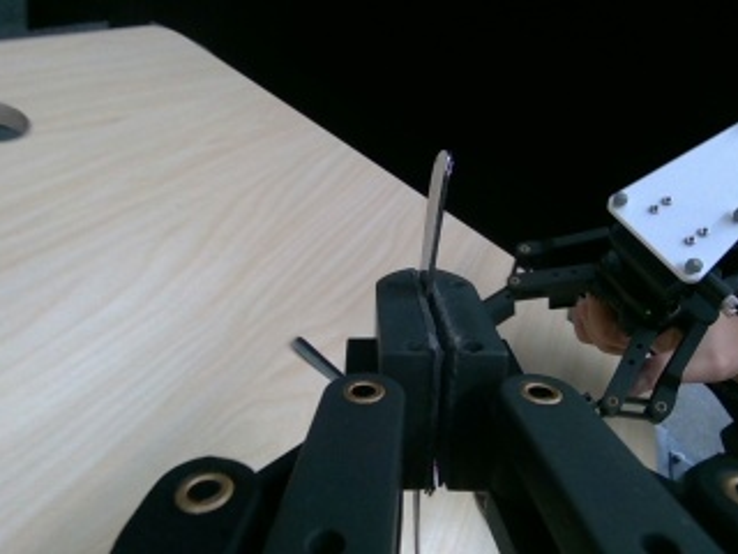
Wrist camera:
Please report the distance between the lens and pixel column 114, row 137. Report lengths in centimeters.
Around 37.3 cm.

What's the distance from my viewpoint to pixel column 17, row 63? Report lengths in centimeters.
Around 38.8 cm.

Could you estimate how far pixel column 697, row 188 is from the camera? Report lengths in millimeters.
Around 228 mm.

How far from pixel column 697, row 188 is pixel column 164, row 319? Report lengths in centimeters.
Around 28.1 cm.

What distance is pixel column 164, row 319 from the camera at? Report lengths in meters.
Around 0.283 m.

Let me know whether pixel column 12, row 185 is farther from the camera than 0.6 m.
No.

